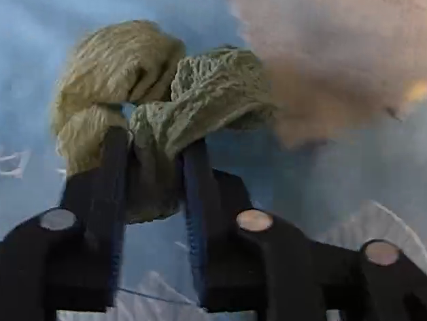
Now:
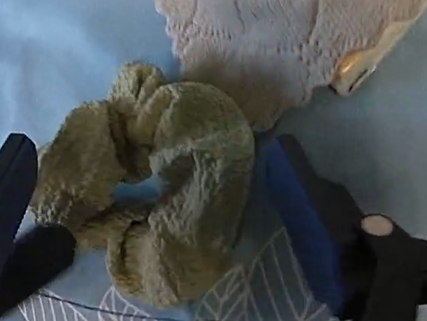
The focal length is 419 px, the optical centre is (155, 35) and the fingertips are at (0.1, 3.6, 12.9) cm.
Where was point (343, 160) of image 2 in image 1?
[384, 175]
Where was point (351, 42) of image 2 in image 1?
[416, 75]
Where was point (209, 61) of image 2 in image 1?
[279, 70]
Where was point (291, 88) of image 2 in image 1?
[355, 107]
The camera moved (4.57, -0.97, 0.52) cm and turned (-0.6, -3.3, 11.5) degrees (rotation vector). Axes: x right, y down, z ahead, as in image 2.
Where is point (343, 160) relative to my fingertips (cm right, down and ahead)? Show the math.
In image 1: (384, 175)
Lens distortion: too large to triangulate
Depth ≈ 13.2 cm
Right of the camera ≈ 6.6 cm
Down from the camera ≈ 4.4 cm
Offset = (right, down, depth) - fingertips = (6.6, 4.4, 13.2) - (0.1, 3.6, 12.9) = (6.5, 0.8, 0.3) cm
If I closed now, would that point be between the fingertips? no
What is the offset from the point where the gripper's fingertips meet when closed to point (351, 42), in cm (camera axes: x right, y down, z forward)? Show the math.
In image 1: (416, 75)
Lens distortion: too large to triangulate
Depth ≈ 12.2 cm
Right of the camera ≈ 6.2 cm
Down from the camera ≈ 0.2 cm
Offset = (right, down, depth) - fingertips = (6.2, 0.2, 12.2) - (0.1, 3.6, 12.9) = (6.1, -3.4, -0.7) cm
If I closed now, would that point be between the fingertips? no
